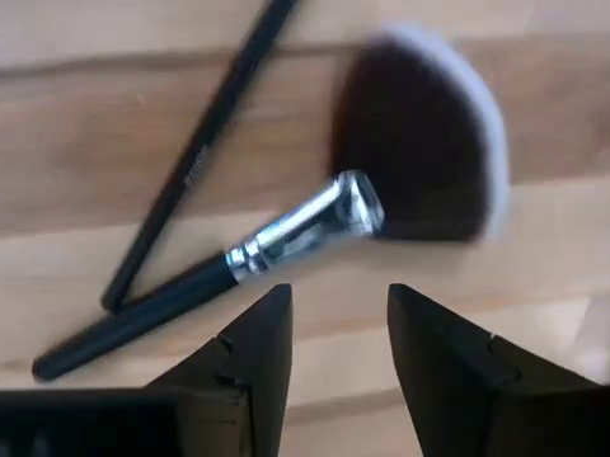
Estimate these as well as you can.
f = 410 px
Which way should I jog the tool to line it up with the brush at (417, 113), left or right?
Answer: right
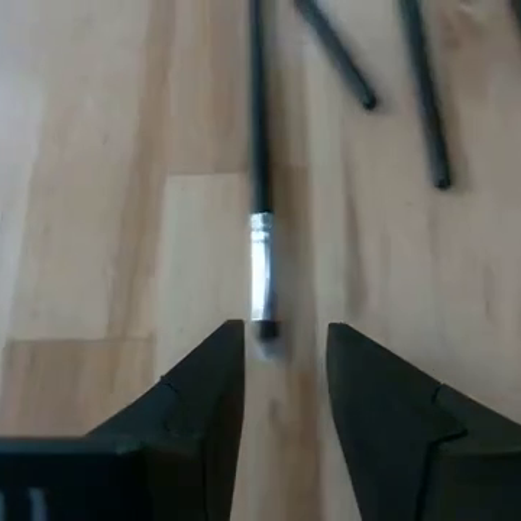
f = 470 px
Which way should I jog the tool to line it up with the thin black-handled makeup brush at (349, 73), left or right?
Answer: right
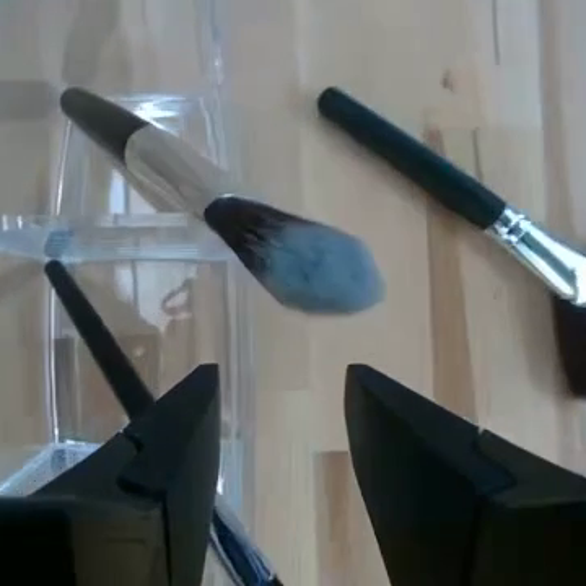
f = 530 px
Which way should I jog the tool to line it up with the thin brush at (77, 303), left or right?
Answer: left
